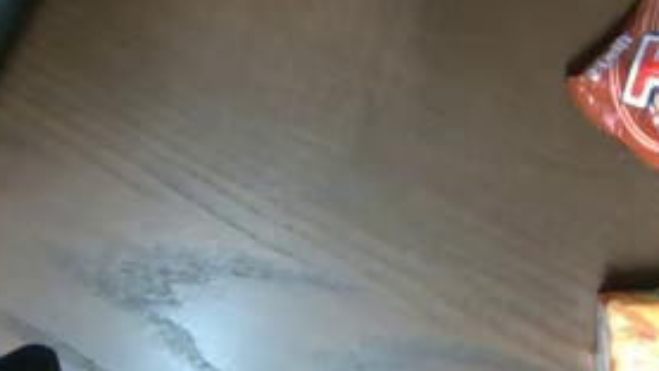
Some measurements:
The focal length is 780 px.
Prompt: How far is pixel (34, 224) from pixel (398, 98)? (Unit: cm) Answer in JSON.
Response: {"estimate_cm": 16.0}

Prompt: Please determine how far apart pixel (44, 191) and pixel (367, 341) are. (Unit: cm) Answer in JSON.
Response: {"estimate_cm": 14.9}

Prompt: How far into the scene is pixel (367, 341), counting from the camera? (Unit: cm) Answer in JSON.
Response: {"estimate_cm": 33.6}

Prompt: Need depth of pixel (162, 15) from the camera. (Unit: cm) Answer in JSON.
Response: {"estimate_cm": 33.1}

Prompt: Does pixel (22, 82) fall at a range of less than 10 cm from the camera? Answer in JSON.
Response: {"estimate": false}

